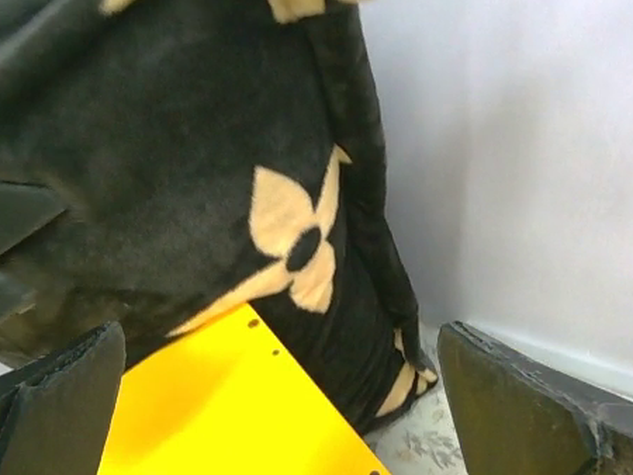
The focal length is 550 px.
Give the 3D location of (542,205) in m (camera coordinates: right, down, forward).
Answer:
(0.211, -0.029, 0.530)

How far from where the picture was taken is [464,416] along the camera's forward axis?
0.130 m

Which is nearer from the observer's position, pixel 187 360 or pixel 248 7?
pixel 248 7

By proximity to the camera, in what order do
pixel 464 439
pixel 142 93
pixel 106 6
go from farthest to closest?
pixel 142 93 > pixel 106 6 > pixel 464 439

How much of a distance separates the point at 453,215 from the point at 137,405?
0.406 meters

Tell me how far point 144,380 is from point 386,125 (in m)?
0.369

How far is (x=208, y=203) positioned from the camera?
0.313m

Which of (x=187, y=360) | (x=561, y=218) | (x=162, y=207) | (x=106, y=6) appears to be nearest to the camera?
(x=106, y=6)

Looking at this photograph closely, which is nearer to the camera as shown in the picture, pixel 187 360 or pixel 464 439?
pixel 464 439

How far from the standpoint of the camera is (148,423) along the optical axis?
0.317 meters

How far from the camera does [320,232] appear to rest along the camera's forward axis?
1.255 ft

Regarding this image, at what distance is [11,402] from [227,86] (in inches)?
9.18

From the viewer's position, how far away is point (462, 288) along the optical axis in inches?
27.48

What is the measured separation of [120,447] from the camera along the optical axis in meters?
0.311

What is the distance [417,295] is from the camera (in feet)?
2.530

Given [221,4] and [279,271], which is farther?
[279,271]

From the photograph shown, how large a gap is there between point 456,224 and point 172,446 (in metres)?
0.422

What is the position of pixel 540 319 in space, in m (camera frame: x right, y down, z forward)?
(0.258, 0.096, 0.645)

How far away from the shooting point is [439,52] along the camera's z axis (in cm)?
48.8

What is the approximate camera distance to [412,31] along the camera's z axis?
1.609ft

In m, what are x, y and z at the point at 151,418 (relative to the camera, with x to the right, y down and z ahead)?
(-0.099, 0.108, 0.319)

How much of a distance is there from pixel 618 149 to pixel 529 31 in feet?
0.383
